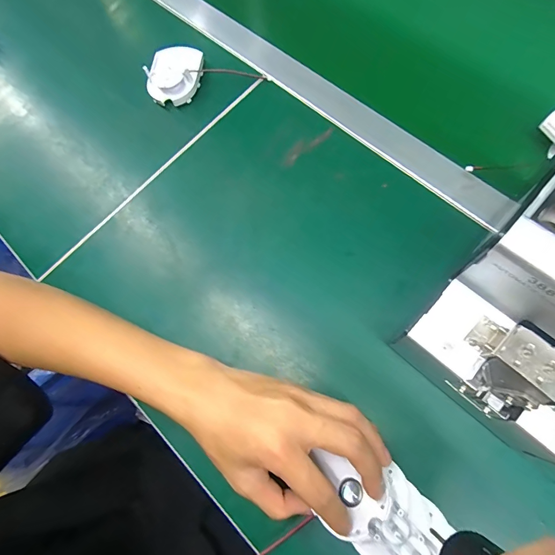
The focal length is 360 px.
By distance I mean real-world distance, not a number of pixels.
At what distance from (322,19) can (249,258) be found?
3.892 ft

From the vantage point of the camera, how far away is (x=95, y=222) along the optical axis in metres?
0.399

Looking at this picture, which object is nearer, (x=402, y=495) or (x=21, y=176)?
(x=402, y=495)

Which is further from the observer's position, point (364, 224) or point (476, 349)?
point (364, 224)

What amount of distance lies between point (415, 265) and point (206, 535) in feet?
1.133

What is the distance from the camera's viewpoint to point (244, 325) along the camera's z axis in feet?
1.143

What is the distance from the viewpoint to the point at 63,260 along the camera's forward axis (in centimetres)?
39.0

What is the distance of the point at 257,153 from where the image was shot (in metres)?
0.399

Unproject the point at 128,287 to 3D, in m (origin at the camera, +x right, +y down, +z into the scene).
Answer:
(-0.155, 0.011, 0.374)

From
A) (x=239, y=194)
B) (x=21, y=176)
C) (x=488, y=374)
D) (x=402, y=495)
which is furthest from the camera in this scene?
(x=21, y=176)

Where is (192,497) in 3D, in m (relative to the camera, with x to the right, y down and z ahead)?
(-0.095, 0.246, 0.405)

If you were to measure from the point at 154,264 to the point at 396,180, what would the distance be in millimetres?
266

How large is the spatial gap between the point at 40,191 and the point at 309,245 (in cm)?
32.9

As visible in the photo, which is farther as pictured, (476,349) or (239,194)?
(239,194)

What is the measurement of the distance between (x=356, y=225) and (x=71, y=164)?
1.113 feet

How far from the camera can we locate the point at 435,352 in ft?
0.807

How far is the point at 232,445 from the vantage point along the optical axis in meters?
0.247

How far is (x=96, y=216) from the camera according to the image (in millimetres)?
400

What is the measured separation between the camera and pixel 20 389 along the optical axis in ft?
0.941

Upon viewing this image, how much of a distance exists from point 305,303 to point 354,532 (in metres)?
0.183

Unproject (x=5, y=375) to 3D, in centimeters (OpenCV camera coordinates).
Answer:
(-21.2, 7.6, 28.2)

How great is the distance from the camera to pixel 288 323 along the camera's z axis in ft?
1.129

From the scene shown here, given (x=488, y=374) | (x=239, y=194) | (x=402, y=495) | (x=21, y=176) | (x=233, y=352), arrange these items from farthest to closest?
(x=21, y=176)
(x=239, y=194)
(x=233, y=352)
(x=402, y=495)
(x=488, y=374)
